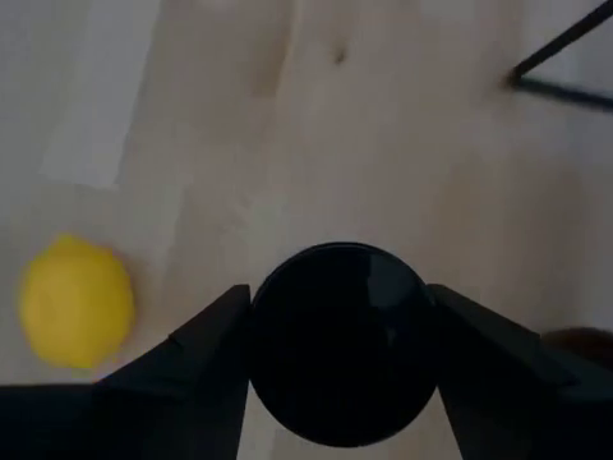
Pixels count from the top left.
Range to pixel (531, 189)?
0.291 metres

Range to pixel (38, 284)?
0.200 metres

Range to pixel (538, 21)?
0.306 metres

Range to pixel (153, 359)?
0.065 metres

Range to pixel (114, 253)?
0.252 metres

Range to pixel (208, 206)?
0.262 metres

